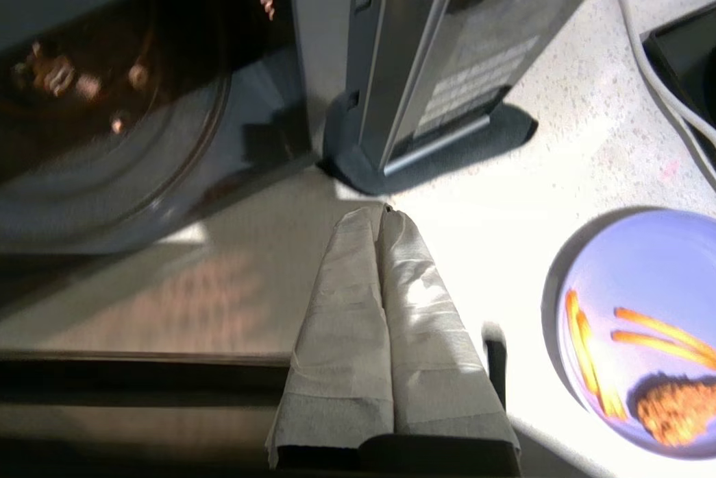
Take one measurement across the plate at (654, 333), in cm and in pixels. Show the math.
Actual span: about 18.8 cm
Edges: (654, 210), (654, 452)
Span in pixels = 452 - 210 = 242 px
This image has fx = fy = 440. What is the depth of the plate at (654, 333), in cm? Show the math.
Distance = focal length * actual span / span in pixels = 440 * 18.8 / 242 = 34.2 cm
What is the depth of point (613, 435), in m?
0.342
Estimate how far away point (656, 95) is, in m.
0.370
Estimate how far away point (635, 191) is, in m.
0.361
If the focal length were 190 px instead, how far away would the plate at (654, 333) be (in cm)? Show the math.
Distance = focal length * actual span / span in pixels = 190 * 18.8 / 242 = 14.8 cm
